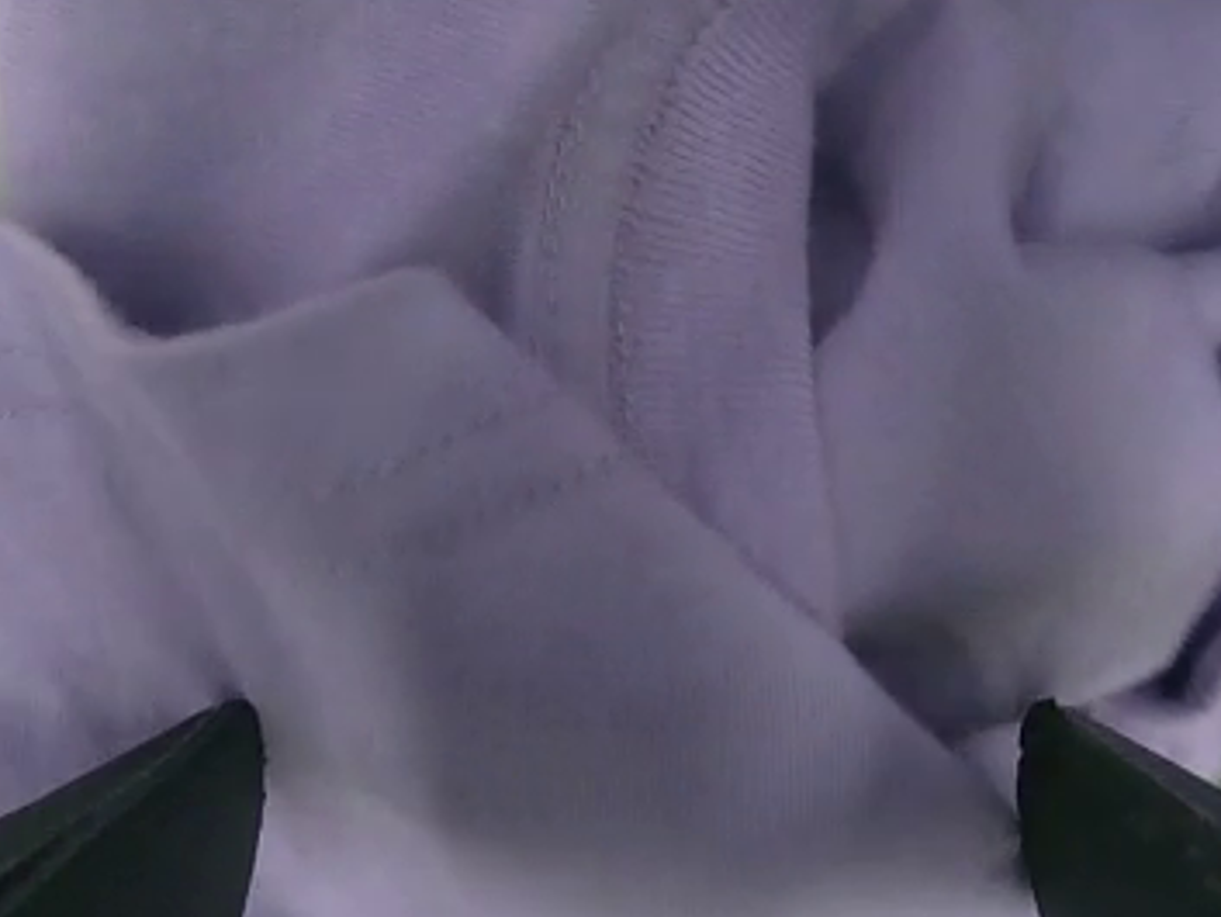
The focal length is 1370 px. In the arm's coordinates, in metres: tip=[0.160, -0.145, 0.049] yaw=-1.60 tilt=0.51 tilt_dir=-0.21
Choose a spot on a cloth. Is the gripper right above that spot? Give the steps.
Cloth: at (703, 264)
Where the gripper would land: (637, 742)
Error right in the image ~ 0.004 m
Error up in the image ~ 0.053 m
Image right, in the arm's axes = (cos(yaw), sin(yaw)) = (cos(-1.60), sin(-1.60)) = (-0.029, -1.000)
Image up, in the arm's axes = (-sin(yaw), cos(yaw)) = (1.000, -0.029)
Move = error right * image right + error up * image up = 0.004 * (-0.029, -1.000) + 0.053 * (1.000, -0.029) = (0.053, -0.006) m
Goal = tip + move = (0.160, -0.145) + (0.053, -0.006) = (0.213, -0.151) m
Length of the move = sqrt(0.053**2 + (-0.006)**2) = 0.053 m
Lined up (within 0.02 m)? 0.053 >= 0.02, so no
